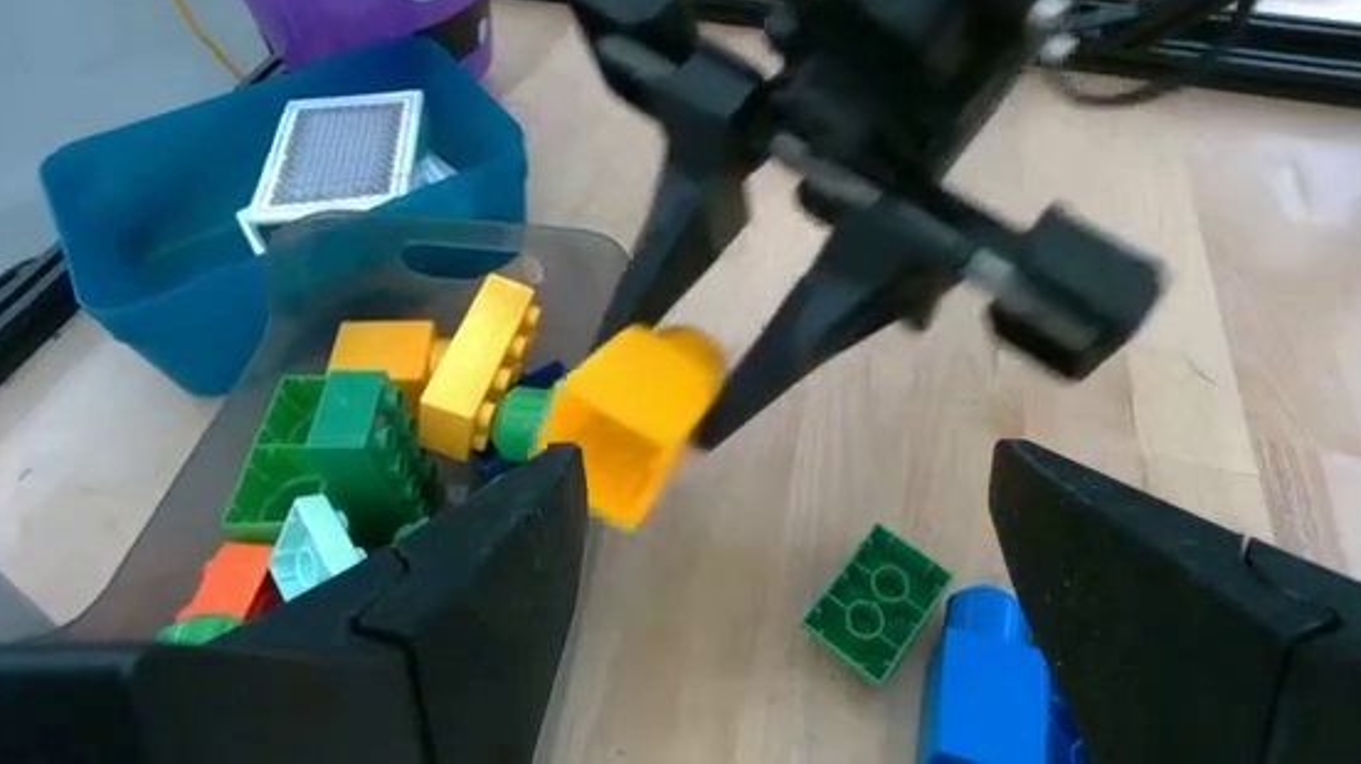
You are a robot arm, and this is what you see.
In this image, is the green brick near (878, 600) narrower than 5 cm? Return a boolean.
true
Which has the lower depth value, the green brick near (878, 600) or the patterned card near (341, 156)?
green brick
For the log: distance between the green brick near (878, 600) and the patterned card near (341, 156)? I need it in cm. Number only.
30.0
Length of the green brick near (878, 600)? I need it in cm. Number only.
4.7
